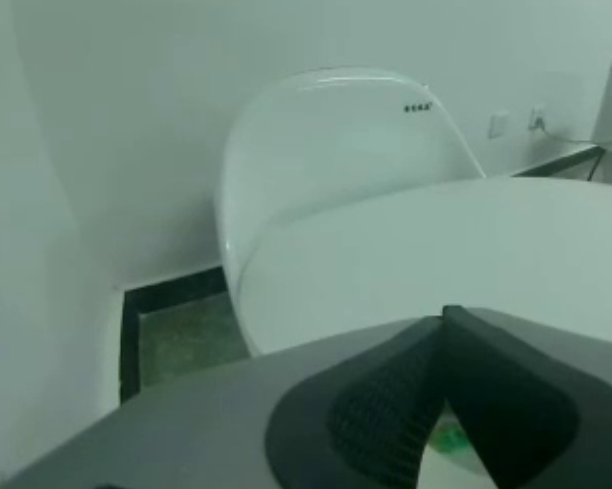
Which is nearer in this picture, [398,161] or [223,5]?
[398,161]

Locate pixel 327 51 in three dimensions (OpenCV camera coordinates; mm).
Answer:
(20, -419, 610)

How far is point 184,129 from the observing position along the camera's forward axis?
0.658 m

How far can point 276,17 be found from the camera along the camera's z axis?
0.549 metres

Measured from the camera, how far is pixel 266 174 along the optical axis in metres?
0.399

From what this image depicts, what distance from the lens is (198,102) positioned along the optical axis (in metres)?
0.631

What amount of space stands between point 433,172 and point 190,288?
71.1 centimetres

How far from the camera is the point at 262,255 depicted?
0.388m

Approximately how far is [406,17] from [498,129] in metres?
0.537

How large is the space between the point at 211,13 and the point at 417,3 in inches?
18.48

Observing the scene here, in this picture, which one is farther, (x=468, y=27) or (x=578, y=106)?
(x=578, y=106)

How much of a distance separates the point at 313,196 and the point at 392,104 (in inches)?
7.15

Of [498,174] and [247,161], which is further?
[498,174]

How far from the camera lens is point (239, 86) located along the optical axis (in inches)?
24.69

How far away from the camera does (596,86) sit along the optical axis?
83.4cm

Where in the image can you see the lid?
[476, 249]

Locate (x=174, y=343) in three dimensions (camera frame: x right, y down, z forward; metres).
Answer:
(-0.337, 0.251, 0.834)

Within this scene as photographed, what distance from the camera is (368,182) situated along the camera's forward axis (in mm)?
447
